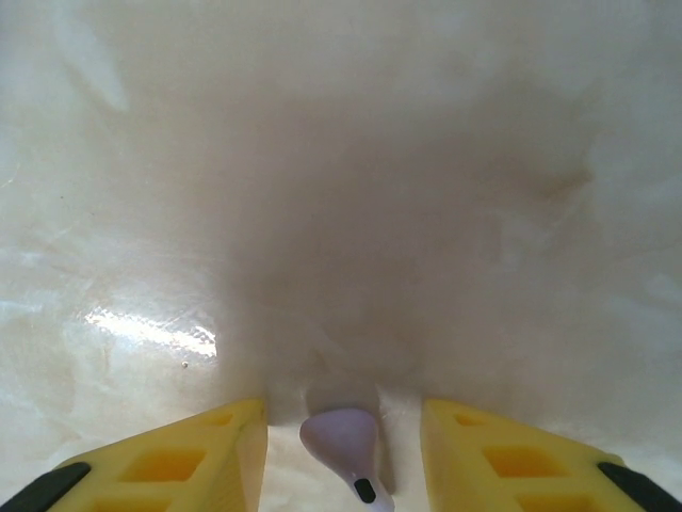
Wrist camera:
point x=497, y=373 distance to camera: 3.5 in
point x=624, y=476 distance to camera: 2.4 in
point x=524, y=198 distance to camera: 3.0 in
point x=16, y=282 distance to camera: 3.6 in
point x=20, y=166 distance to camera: 3.3 in
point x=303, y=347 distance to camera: 3.5 in
